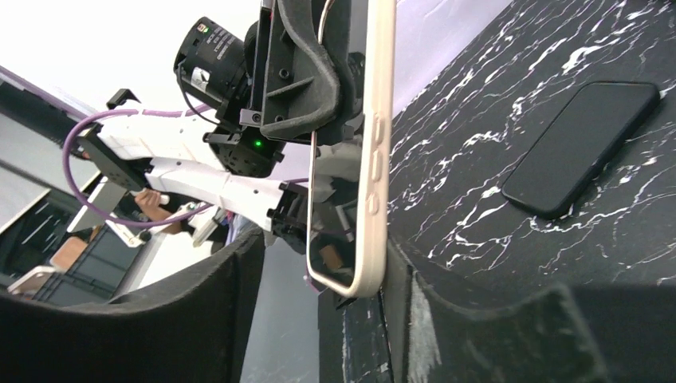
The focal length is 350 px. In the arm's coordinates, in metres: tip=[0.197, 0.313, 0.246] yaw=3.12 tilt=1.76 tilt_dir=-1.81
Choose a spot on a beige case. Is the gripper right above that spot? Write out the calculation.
Beige case: at (379, 71)
Going straight down, the gripper lands at: (334, 245)
Error right in the picture ≈ 0.064 m
Error up in the picture ≈ 0.018 m
Picture right, in the arm's axes = (cos(yaw), sin(yaw)) = (cos(3.12), sin(3.12)) = (-1.000, 0.022)
Picture up, in the arm's axes = (-sin(yaw), cos(yaw)) = (-0.022, -1.000)
Move = error right × picture right + error up × picture up = 0.064 × (-1.000, 0.022) + 0.018 × (-0.022, -1.000) = (-0.064, -0.017) m
Goal = tip + move = (0.197, 0.313) + (-0.064, -0.017) = (0.133, 0.296) m
Distance to move = √((-0.064)² + (-0.017)²) = 0.066 m
Lined up (within 0.02 m)? 0.066 ≥ 0.02, so no
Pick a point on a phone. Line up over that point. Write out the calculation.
Phone: at (609, 108)
Going straight down, the gripper lands at: (334, 245)
Error right in the picture ≈ 0.169 m
Error up in the picture ≈ 0.198 m
Picture right, in the arm's axes = (cos(yaw), sin(yaw)) = (cos(3.12), sin(3.12)) = (-1.000, 0.022)
Picture up, in the arm's axes = (-sin(yaw), cos(yaw)) = (-0.022, -1.000)
Move = error right × picture right + error up × picture up = 0.169 × (-1.000, 0.022) + 0.198 × (-0.022, -1.000) = (-0.173, -0.194) m
Goal = tip + move = (0.197, 0.313) + (-0.173, -0.194) = (0.024, 0.119) m
Distance to move = √((-0.173)² + (-0.194)²) = 0.260 m
Already lined up (within 0.02 m)? 0.260 ≥ 0.02, so no
